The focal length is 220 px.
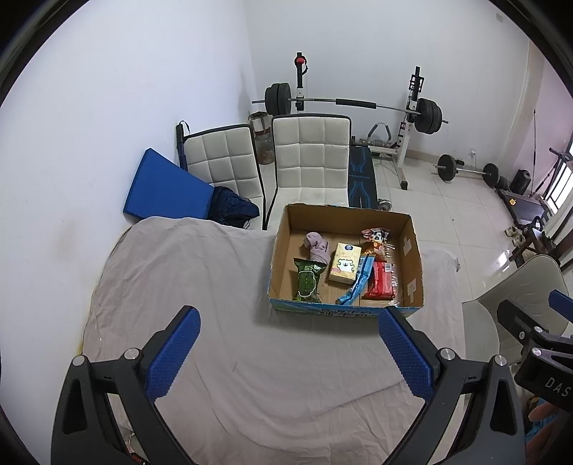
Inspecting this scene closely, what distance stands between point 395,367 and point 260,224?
879 millimetres

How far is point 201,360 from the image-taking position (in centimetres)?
44.3

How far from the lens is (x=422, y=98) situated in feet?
4.210

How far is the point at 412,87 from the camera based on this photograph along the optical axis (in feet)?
4.158

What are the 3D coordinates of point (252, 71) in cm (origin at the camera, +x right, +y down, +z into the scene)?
(-33.6, -163.8, 161.3)

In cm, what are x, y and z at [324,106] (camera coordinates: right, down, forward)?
(35.6, -131.8, 180.3)

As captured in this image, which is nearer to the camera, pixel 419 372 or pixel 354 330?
pixel 419 372

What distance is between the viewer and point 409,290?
471 mm

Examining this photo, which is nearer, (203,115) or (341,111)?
(203,115)

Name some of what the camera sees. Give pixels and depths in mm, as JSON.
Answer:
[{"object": "blue pack", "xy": [354, 288], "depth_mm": 502}, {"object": "cartoon snack bag", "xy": [375, 240], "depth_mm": 538}, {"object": "yellow tissue pack", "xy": [345, 262], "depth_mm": 527}, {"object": "red pack", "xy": [381, 284], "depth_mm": 493}, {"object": "pink cloth", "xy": [316, 245], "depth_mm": 554}, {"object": "grey cloth", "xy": [186, 272], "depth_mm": 587}]

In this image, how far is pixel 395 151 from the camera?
1.939m

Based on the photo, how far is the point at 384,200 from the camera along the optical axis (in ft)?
5.207

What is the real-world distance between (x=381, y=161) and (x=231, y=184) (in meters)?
1.678

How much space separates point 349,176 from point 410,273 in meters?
1.328

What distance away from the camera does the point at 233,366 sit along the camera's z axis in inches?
17.22

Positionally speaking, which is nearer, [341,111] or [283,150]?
[283,150]

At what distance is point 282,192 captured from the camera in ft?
4.006

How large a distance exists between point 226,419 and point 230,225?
863 millimetres
